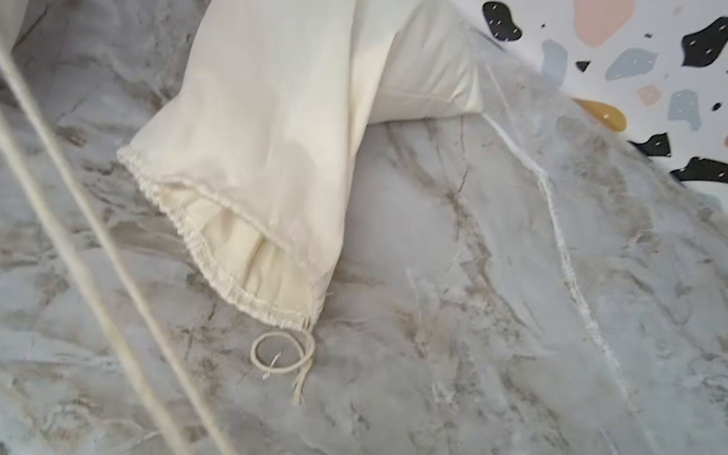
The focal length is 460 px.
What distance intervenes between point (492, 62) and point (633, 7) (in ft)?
0.395

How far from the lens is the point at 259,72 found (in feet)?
0.881

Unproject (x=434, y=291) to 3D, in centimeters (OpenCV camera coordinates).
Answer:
(4.5, 4.2, 31.7)

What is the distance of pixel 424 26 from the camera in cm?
32.5

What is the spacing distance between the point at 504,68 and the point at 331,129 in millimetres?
274

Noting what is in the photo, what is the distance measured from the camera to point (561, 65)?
521mm

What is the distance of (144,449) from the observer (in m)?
0.202

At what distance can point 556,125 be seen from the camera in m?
0.466

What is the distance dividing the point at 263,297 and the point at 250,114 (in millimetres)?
99

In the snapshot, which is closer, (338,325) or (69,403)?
(69,403)

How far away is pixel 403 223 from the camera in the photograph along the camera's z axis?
1.112 ft

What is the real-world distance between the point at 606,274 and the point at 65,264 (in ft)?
1.262

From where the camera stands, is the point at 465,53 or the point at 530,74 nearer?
the point at 465,53

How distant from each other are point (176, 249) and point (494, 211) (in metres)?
0.242

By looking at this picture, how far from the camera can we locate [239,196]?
250 millimetres

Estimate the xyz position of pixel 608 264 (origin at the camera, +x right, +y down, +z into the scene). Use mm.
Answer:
(189, 31, 393)

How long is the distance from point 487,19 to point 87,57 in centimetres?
39.6

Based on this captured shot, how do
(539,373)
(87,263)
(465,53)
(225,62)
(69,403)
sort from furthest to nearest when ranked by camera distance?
(465,53) > (539,373) > (225,62) > (87,263) > (69,403)

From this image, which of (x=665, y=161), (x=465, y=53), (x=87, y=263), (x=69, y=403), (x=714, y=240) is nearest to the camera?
(x=69, y=403)

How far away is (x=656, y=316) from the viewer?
38.2cm

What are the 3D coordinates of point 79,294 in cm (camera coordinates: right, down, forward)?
(-15.7, 3.4, 22.8)

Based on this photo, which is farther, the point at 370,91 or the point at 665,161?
the point at 665,161

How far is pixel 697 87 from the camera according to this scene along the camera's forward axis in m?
0.479
